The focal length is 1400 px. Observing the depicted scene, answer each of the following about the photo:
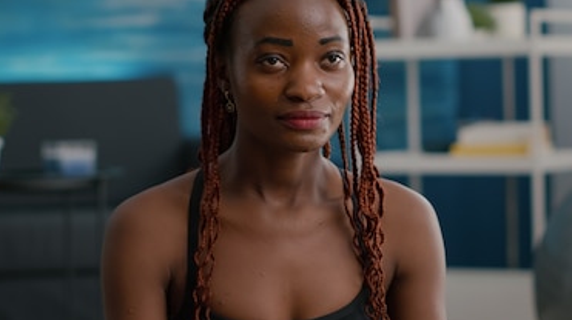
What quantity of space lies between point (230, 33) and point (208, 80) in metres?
0.05

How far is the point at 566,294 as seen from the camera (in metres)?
2.71

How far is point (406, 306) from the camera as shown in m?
1.14

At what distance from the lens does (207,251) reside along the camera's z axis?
1082mm

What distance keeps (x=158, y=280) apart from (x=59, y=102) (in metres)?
3.59

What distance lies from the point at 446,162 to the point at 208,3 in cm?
317

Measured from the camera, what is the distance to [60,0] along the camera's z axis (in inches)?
196

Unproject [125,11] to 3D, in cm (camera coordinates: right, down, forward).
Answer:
(-57, -53, 499)

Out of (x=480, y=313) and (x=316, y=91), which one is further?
(x=480, y=313)

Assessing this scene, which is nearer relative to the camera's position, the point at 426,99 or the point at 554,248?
the point at 554,248

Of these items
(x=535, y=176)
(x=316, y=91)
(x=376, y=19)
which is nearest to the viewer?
(x=316, y=91)

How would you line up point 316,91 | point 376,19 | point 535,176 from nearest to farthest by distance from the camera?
point 316,91, point 535,176, point 376,19

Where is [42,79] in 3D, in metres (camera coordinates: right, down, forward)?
(-0.85, -0.28, 4.91)

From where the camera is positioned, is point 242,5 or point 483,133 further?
point 483,133

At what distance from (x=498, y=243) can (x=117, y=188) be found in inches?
57.5

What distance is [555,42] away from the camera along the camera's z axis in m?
4.18

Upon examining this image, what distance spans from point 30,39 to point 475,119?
1615mm

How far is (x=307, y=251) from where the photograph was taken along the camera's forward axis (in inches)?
43.5

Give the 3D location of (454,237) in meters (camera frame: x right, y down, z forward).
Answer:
(0.61, 0.28, 5.12)

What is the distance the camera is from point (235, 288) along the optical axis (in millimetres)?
1086

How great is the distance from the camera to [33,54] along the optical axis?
4.95 metres

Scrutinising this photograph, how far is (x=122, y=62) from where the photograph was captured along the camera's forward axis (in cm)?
499

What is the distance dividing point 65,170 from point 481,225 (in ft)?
6.94
